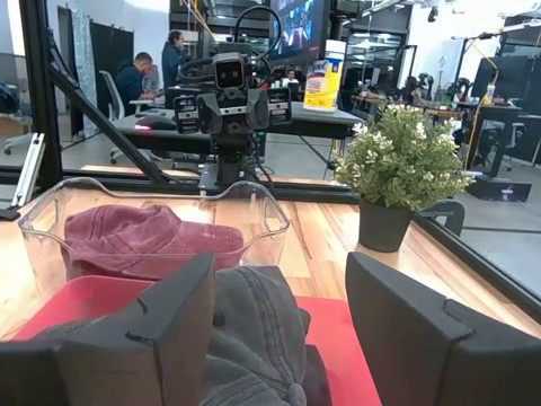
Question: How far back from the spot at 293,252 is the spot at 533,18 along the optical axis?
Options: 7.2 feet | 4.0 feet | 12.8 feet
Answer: 12.8 feet

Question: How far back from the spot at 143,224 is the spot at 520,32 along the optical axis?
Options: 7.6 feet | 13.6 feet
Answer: 13.6 feet

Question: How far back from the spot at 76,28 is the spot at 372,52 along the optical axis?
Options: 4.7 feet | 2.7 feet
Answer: 2.7 feet

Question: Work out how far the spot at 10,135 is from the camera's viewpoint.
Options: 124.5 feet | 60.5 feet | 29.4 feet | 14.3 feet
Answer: 14.3 feet

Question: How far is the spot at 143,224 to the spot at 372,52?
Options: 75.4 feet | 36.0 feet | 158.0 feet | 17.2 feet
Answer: 17.2 feet

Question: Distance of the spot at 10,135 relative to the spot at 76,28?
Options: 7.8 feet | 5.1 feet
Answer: 5.1 feet

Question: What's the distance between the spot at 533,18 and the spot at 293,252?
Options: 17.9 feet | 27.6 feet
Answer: 17.9 feet

